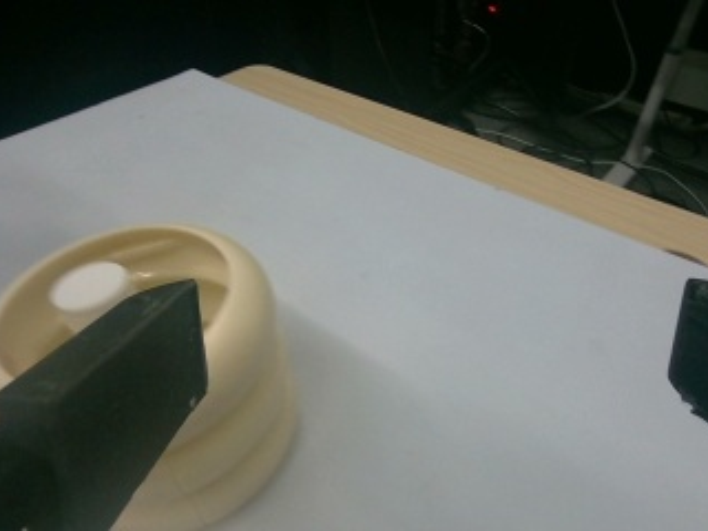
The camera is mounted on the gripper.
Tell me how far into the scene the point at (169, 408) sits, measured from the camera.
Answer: Approximately 74mm.
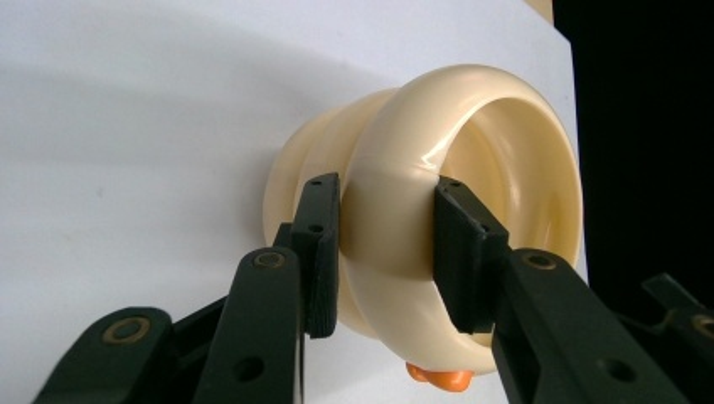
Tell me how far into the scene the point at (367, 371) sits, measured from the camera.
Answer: Approximately 228mm.
